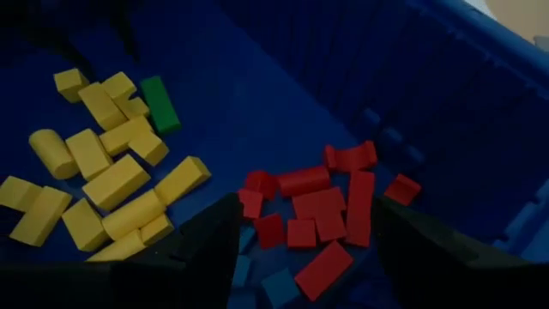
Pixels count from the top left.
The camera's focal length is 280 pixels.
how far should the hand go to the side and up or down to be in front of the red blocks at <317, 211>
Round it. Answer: right: 4 cm, down: 12 cm
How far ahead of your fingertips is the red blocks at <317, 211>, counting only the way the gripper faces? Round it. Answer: 19 cm
